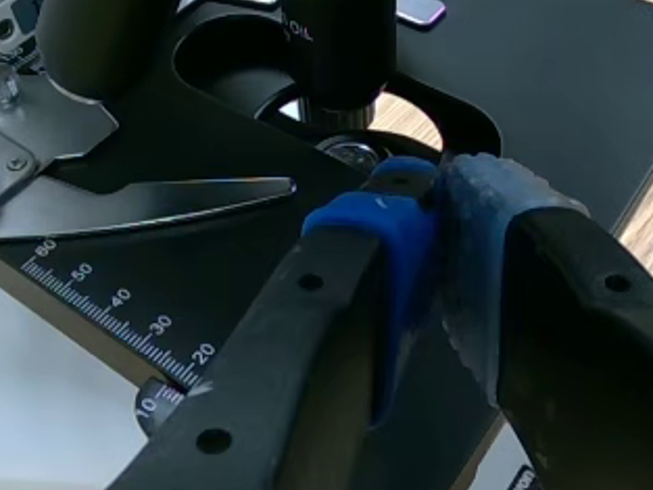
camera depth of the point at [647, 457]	3.2 in
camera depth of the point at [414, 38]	7.3 in
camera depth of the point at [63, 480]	11.0 in
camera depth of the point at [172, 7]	5.8 in
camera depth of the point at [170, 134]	6.7 in
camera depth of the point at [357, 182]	6.3 in
